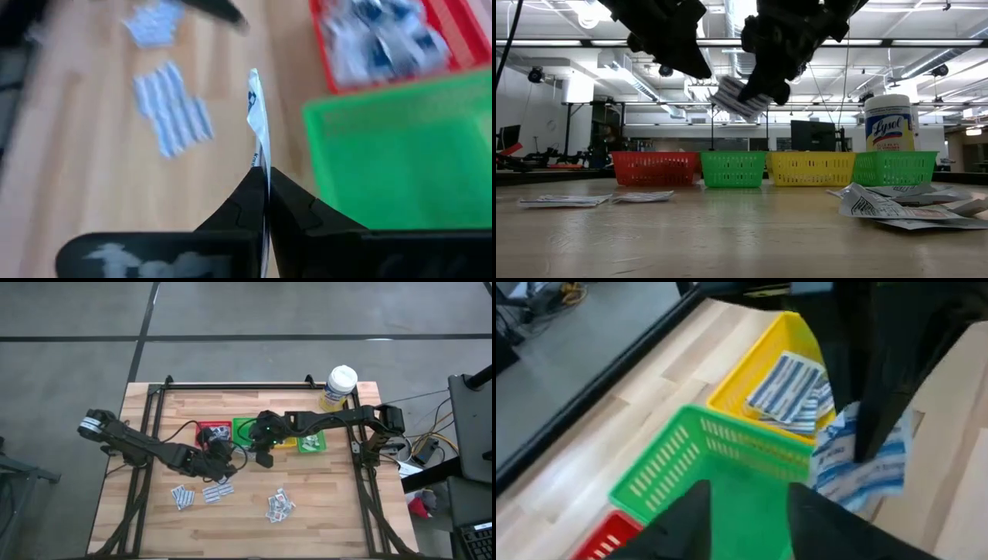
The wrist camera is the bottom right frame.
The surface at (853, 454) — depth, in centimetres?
15.2 centimetres.
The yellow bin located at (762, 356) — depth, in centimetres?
36.0 centimetres.
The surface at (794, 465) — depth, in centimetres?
27.6 centimetres.
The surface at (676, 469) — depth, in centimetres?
31.8 centimetres.
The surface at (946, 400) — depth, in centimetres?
32.9 centimetres.
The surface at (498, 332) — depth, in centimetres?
229.5 centimetres.
